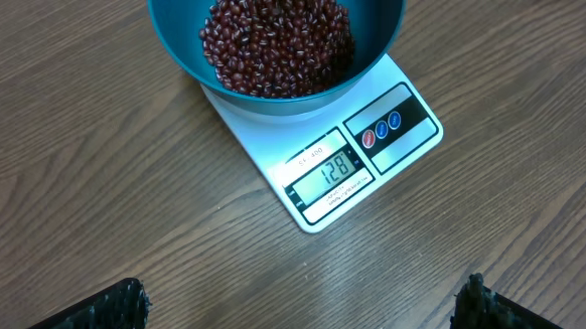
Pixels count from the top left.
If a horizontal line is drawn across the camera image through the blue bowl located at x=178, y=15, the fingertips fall below it.
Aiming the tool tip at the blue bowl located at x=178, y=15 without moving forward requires 3.6 inches to the left and 3.1 inches up.
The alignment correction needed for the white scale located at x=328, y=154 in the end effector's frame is 0.7 inches to the right and 1.1 inches down.
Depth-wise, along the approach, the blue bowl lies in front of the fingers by 7.6 inches.
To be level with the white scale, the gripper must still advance 7.3 inches.
